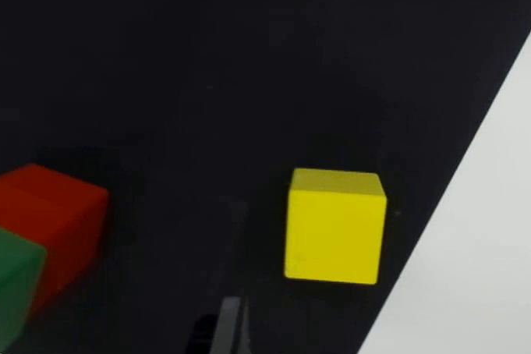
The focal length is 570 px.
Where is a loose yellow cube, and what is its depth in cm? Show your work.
Position in the image: (335, 232)
Edges: (285, 222), (383, 230)
Apparent span = sqrt((383 - 285)**2 + (230 - 222)**2) = 98 px
Actual span ~ 5.0 cm
Distance from the camera = focal length * actual span / apparent span = 570 * 5.0 / 98 = 29.1 cm
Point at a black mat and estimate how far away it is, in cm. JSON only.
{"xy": [184, 73], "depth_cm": 32.2}
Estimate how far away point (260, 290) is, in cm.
37.4
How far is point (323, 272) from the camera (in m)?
0.300
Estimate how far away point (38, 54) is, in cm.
32.3
